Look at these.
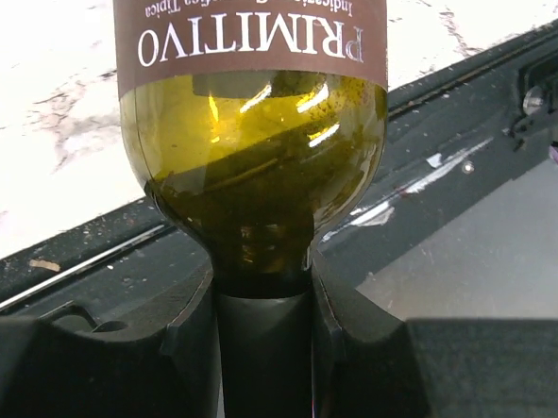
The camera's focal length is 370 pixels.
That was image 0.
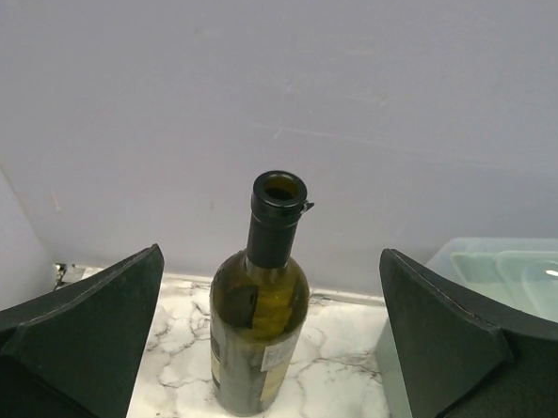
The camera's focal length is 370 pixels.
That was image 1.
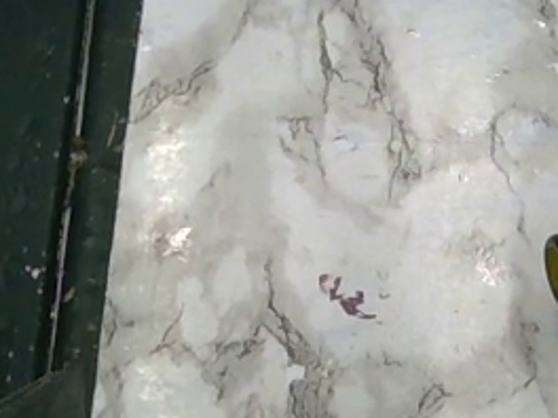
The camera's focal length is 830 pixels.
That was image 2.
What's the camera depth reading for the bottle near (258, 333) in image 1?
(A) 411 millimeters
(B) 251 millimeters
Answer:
B
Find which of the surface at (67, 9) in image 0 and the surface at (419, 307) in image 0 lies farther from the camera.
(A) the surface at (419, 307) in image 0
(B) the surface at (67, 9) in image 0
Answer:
A
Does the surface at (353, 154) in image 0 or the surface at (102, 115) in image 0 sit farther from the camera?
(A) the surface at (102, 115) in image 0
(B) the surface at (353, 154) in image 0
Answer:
A
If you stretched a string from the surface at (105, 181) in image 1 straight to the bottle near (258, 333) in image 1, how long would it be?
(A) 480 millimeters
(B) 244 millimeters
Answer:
B
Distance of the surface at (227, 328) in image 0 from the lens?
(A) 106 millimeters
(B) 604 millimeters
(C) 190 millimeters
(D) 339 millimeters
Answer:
A
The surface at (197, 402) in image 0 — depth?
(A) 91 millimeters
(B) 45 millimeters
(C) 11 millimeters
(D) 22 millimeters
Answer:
A
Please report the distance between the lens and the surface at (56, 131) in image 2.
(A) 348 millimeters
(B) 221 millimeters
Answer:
A
